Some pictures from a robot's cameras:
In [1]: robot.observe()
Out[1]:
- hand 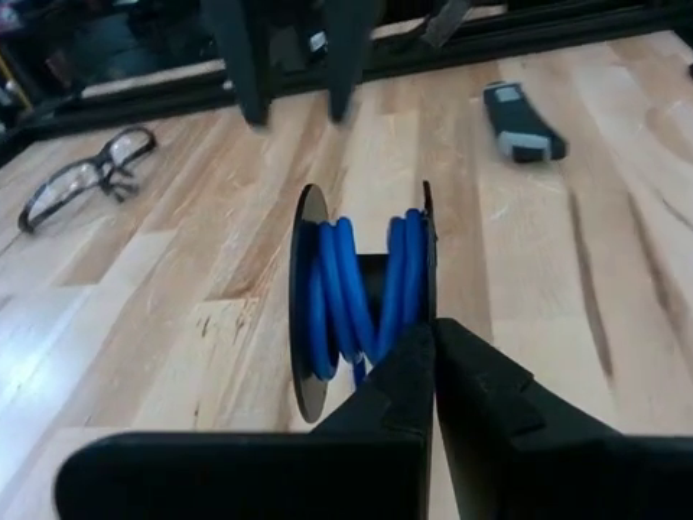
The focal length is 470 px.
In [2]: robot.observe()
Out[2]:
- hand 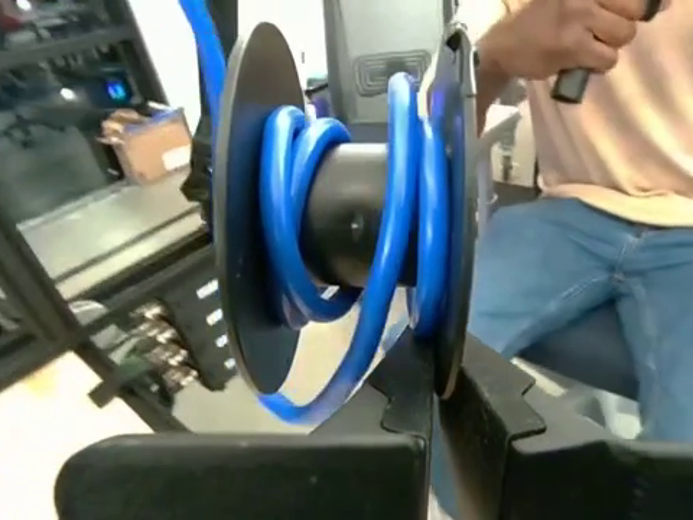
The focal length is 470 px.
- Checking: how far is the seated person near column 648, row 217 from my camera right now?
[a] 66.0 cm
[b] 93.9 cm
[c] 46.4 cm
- [a]
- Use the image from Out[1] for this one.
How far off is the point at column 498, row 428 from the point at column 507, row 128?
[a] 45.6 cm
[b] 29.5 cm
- [b]
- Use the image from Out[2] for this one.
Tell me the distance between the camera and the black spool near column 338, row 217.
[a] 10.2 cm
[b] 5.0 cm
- [a]
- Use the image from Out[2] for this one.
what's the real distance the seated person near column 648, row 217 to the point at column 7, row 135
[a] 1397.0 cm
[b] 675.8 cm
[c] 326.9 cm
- [c]
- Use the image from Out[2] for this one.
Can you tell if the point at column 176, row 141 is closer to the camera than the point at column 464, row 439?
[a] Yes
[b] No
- [b]
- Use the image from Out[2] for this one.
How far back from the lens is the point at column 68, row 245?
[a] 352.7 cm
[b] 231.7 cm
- [b]
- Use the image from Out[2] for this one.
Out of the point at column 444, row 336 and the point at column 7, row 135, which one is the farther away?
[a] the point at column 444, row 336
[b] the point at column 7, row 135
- [b]
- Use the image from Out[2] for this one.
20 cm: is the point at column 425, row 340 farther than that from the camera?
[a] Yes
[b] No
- [b]
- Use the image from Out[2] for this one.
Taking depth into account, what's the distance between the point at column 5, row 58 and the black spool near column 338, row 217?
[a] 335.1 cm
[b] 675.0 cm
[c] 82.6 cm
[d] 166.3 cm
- [a]
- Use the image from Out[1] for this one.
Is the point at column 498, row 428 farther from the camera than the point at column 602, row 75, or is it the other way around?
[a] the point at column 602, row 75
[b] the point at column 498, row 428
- [a]
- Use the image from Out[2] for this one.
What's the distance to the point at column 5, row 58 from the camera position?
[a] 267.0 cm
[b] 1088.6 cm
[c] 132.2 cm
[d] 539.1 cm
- [a]
